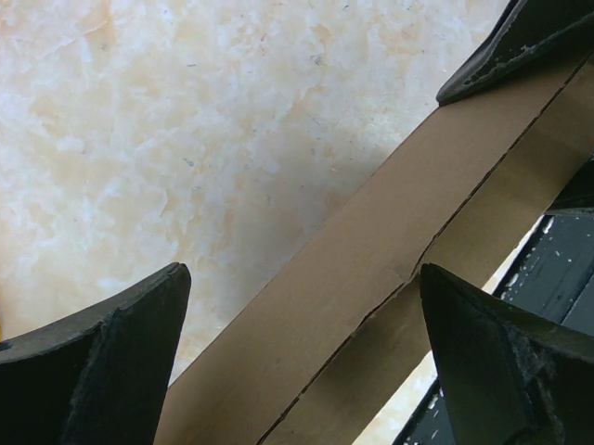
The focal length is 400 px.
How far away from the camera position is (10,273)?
0.375 m

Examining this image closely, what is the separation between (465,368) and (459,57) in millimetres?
358

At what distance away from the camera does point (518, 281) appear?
1.257 feet

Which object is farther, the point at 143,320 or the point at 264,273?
the point at 264,273

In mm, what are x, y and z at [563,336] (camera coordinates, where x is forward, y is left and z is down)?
(83, -56, 24)

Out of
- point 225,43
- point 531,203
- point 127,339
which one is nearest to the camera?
point 127,339

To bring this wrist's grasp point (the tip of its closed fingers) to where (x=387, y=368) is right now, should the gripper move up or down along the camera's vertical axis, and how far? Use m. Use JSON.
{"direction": "down", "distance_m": 0.030}

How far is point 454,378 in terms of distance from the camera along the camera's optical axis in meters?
0.115

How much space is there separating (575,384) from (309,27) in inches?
15.06

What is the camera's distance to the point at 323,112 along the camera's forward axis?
0.380 meters

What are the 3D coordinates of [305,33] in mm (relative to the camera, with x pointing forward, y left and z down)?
(380, -8, -179)

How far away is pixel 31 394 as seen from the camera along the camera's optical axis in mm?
65

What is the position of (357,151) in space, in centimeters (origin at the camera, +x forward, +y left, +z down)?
(38.1, -5.8, -6.7)

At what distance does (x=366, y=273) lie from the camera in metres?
0.128

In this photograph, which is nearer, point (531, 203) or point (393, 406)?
point (531, 203)

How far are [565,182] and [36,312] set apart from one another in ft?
1.393

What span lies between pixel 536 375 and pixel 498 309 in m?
0.026

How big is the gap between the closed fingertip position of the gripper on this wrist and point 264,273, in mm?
235

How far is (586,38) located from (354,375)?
0.121 meters

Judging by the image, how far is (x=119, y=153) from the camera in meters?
0.377

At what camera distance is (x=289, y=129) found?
0.379 metres

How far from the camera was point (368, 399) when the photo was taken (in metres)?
0.133

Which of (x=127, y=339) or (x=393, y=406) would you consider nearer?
(x=127, y=339)

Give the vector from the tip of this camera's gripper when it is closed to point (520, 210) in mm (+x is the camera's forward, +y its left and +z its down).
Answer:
(1, -82, -24)

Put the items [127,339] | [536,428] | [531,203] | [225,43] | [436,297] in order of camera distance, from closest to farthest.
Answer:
[536,428] < [127,339] < [436,297] < [531,203] < [225,43]

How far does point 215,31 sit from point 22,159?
0.710 feet

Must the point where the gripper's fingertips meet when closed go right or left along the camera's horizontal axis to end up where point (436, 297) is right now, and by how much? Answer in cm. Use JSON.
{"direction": "right", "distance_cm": 4.3}
